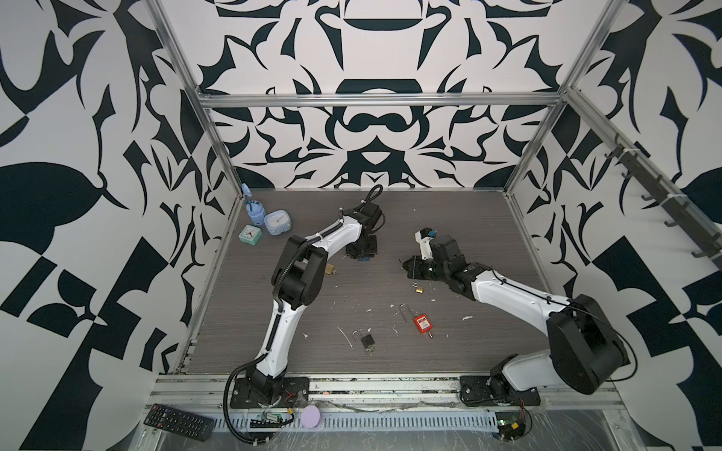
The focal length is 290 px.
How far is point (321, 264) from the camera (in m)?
0.587
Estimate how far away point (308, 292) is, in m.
0.589
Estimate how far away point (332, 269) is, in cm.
98.7
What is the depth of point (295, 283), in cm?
58.3
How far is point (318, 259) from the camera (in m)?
0.574
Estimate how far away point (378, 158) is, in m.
1.170
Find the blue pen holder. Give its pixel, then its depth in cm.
(256, 212), 106.5 cm
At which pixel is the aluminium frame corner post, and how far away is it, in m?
(234, 176), 1.195 m
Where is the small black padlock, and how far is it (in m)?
(367, 341), 0.840 m
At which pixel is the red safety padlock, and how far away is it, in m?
(422, 321), 0.861 m
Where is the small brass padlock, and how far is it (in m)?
(419, 289), 0.940 m
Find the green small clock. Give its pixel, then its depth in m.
(249, 234), 1.060 m
